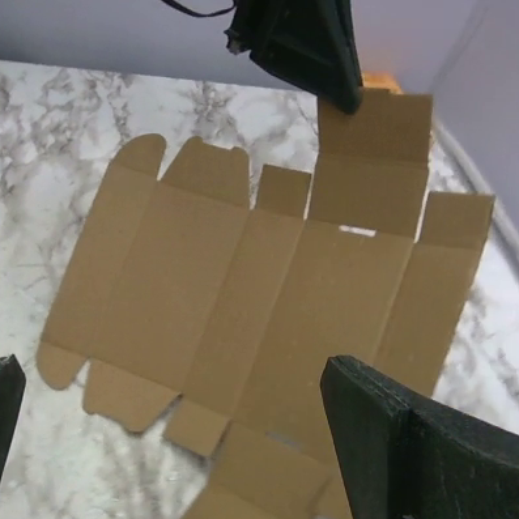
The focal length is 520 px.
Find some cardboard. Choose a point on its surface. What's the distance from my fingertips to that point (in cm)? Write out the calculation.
Where the fingertips would meet: pixel (171, 366), depth ≈ 14.9 cm
Cardboard: pixel (216, 301), depth ≈ 43.6 cm
Ahead = object depth − fingertip depth = 43.6 − 14.9 = 28.7 cm
Right of the fingertips ≈ 2.5 cm
Down from the fingertips ≈ -2.0 cm
Straight-line distance = √(ahead² + right² + down²) = √(28.7² + 2.5² + (-2.0)²) = 28.9 cm
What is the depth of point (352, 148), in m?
0.387
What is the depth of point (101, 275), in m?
0.470
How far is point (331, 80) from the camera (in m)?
0.364
